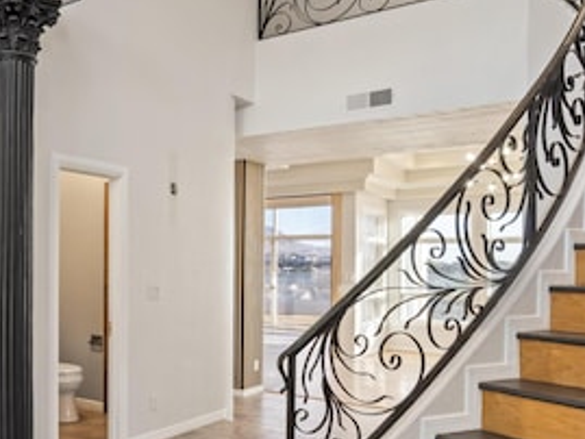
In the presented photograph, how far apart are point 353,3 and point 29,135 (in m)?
4.56

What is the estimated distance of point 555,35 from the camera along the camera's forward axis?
229 inches

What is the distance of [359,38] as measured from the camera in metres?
6.01

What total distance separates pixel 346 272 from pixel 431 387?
7.01 m

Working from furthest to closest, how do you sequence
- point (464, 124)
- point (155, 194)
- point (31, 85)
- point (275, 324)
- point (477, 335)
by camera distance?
point (275, 324)
point (464, 124)
point (155, 194)
point (31, 85)
point (477, 335)

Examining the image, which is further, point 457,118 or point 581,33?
point 457,118

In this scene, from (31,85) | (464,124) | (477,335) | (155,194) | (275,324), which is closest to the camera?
(477,335)

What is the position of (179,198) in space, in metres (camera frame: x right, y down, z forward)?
(-0.98, -0.17, 5.36)

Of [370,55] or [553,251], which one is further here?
[370,55]

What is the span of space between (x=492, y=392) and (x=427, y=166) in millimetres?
8855

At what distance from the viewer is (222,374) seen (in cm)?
588

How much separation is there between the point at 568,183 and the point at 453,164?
7750mm

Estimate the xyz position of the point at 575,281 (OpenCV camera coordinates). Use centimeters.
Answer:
(125, 30, 334)

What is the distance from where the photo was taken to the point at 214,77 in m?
5.88

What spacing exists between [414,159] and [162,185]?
22.5 ft

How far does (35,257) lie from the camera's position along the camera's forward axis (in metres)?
3.89

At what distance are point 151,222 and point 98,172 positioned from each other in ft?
2.25

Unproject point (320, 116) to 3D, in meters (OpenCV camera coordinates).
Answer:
(0.19, -0.93, 6.11)

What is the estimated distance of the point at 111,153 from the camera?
4602 mm

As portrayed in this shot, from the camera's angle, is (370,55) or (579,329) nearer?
(579,329)

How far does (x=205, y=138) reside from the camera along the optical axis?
573 cm

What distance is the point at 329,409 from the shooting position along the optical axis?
2.92m

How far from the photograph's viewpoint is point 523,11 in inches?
214
